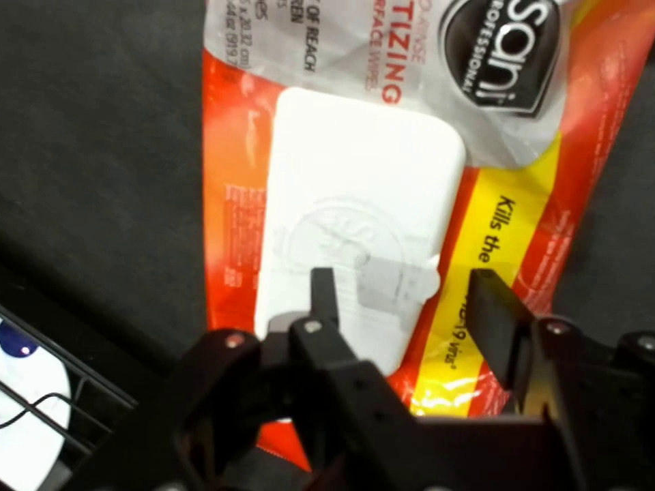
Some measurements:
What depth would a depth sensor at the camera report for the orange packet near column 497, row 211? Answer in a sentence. In camera coordinates, the orange packet near column 497, row 211 has a depth of 6.6 inches.
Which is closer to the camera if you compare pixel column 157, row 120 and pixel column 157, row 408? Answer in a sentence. Looking at pixel column 157, row 120 and pixel column 157, row 408, what sits nearer the lens is pixel column 157, row 408.
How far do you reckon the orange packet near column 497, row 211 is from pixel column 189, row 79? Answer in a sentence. The direct distance between the orange packet near column 497, row 211 and pixel column 189, row 79 works out to 5.7 inches.
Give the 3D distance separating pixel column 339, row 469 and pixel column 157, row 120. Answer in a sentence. The 3D distance between pixel column 339, row 469 and pixel column 157, row 120 comes to 8.0 inches.
